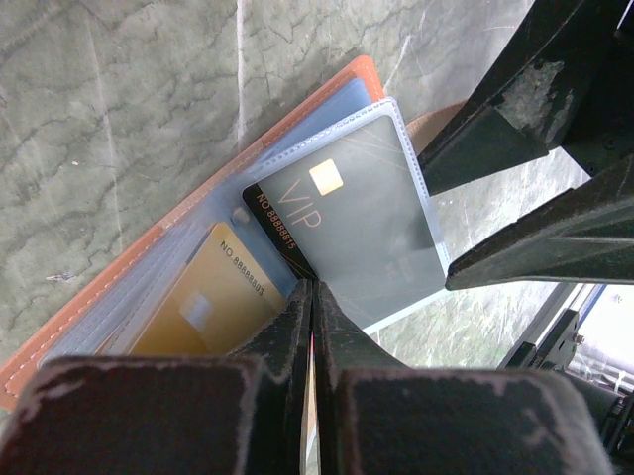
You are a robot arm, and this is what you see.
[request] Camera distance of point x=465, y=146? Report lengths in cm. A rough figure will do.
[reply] Maybe 15 centimetres.
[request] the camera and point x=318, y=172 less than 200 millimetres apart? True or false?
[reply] true
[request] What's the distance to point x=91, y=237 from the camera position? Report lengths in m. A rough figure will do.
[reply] Roughly 0.11 metres from the viewpoint.
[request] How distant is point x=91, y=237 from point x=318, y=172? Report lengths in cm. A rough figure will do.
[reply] Around 7 centimetres.
